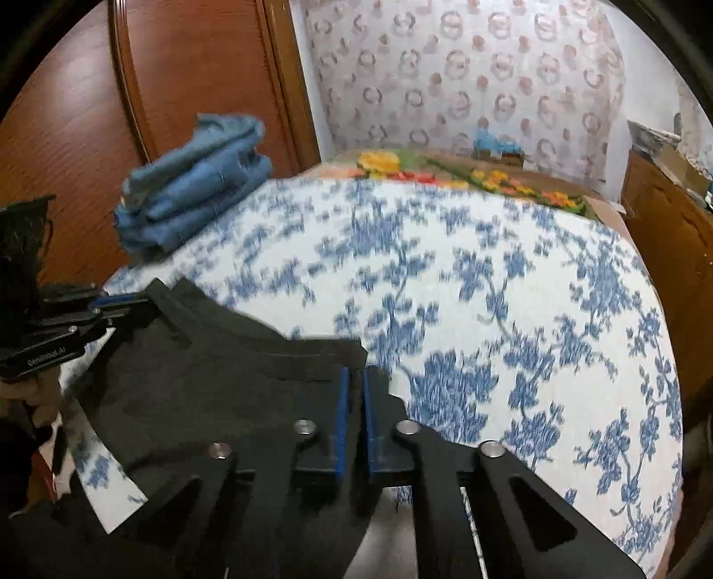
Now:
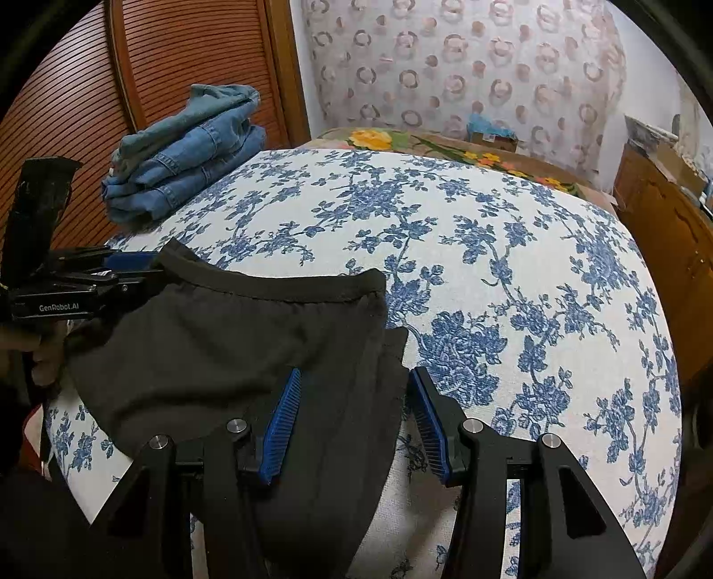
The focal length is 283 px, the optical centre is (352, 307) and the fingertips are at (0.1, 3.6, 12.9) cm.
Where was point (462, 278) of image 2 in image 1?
[457, 315]
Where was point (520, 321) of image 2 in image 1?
[513, 357]
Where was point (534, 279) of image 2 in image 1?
[530, 312]
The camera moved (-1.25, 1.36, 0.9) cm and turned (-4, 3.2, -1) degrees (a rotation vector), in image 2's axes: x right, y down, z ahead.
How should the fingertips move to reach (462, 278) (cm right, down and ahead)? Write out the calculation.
In image 1: (457, 315)
Lens distortion: small
Corrected for the turn = (457, 315) rotated by (4, -3.2, 1) degrees = (439, 297)
Disparity in x = 439 - 462 = -23 px
Pixels from centre = 439 - 352 = 87 px
Depth = (focal length · move right - pixels from centre · move ahead) / disparity = (283 · (-1.25) - 87 · 0.9) / (-23) = (-353.75 - 78.3) / (-23) = -432.05 / (-23) = 18.8 cm
Right of the camera ≈ 7.7 cm
Down from the camera ≈ -2.1 cm
From the fingertips = (right, down, depth) - fingertips = (7.7, -2.1, 18.8) - (0.1, 3.6, 12.9) = (7.6, -5.7, 5.9) cm
Would closing now pinch that exact spot? no
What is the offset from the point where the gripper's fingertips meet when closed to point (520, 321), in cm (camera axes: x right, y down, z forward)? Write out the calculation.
In image 1: (513, 357)
Lens distortion: significant, but it mostly cancels in the depth
Corrected for the turn = (513, 357) rotated by (4, -3.2, 1) degrees = (491, 338)
Disparity in x = 491 - 520 = -29 px
Pixels from centre = 491 - 352 = 139 px
Depth = (focal length · move right - pixels from centre · move ahead) / disparity = (283 · (-1.25) - 139 · 0.9) / (-29) = (-353.75 - 125.1) / (-29) = -478.85 / (-29) = 16.5 cm
Right of the camera ≈ 11.2 cm
Down from the camera ≈ 0.9 cm
From the fingertips = (right, down, depth) - fingertips = (11.2, 0.9, 16.5) - (0.1, 3.6, 12.9) = (11.1, -2.7, 3.6) cm
Would closing now pinch that exact spot? no
